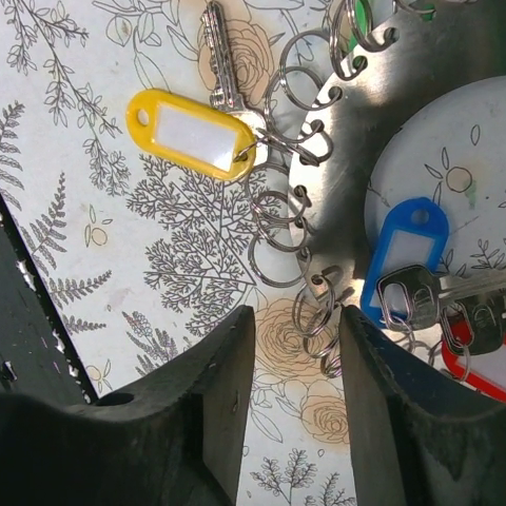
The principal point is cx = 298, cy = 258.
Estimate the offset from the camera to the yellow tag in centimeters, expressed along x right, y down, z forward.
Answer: (-4.1, -4.4, 15.7)
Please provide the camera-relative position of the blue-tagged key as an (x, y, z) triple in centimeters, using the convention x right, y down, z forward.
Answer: (3.9, -0.7, 15.6)
